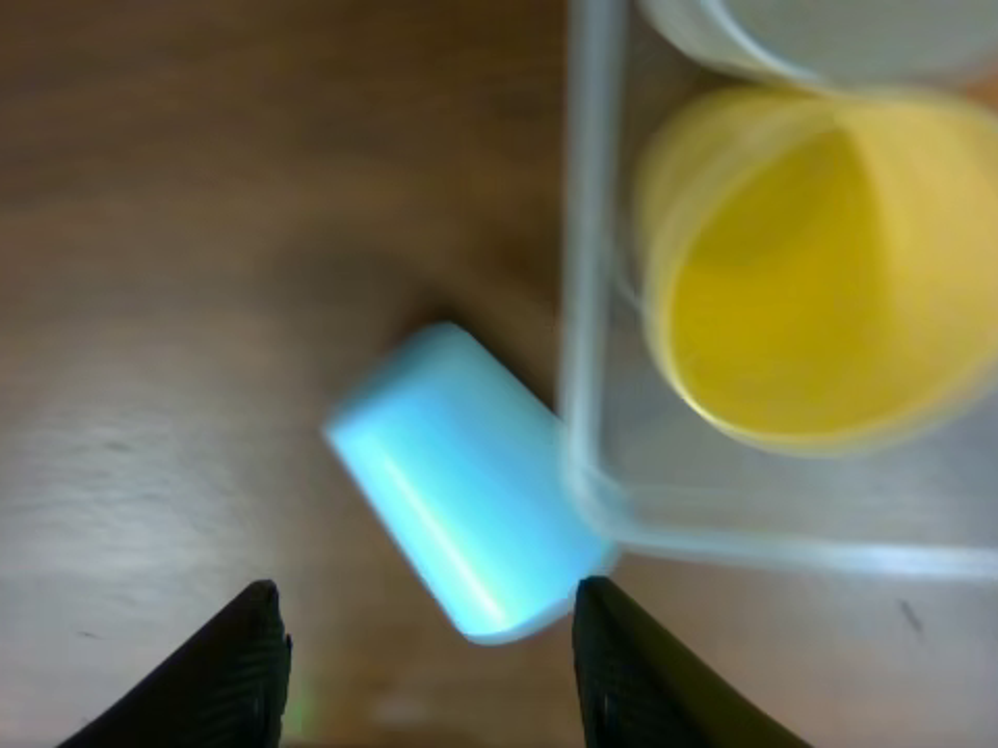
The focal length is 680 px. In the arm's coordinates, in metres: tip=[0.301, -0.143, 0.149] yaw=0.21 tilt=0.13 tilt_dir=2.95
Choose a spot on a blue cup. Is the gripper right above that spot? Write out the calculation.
Blue cup: at (441, 433)
Spot straight below the gripper: (489, 296)
Offset right in the image ≈ -0.010 m
Offset up in the image ≈ -0.027 m
Image right, in the arm's axes = (cos(yaw), sin(yaw)) = (cos(0.21), sin(0.21)) = (0.978, 0.208)
Image up, in the arm's axes = (-sin(yaw), cos(yaw)) = (-0.208, 0.978)
Move = offset right · image right + offset up · image up = -0.010 · (0.978, 0.208) + (-0.027) · (-0.208, 0.978) = (-0.004, -0.028) m
Target = tip + move = (0.301, -0.143) + (-0.004, -0.028) = (0.297, -0.171) m
Distance to move = √((-0.004)² + (-0.028)²) = 0.028 m
Lined up (within 0.02 m)? 0.028 ≥ 0.02, so no
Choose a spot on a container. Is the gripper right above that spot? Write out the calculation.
Container: at (963, 501)
Spot straight below the gripper: (489, 296)
Offset right in the image ≈ 0.183 m
Offset up in the image ≈ -0.073 m
Image right, in the arm's axes = (cos(yaw), sin(yaw)) = (cos(0.21), sin(0.21)) = (0.978, 0.208)
Image up, in the arm's axes = (-sin(yaw), cos(yaw)) = (-0.208, 0.978)
Move = offset right · image right + offset up · image up = 0.183 · (0.978, 0.208) + (-0.073) · (-0.208, 0.978) = (0.194, -0.033) m
Target = tip + move = (0.301, -0.143) + (0.194, -0.033) = (0.495, -0.176) m
Distance to move = √(0.194² + (-0.033)²) = 0.197 m
Lined up (within 0.02 m)? 0.197 ≥ 0.02, so no
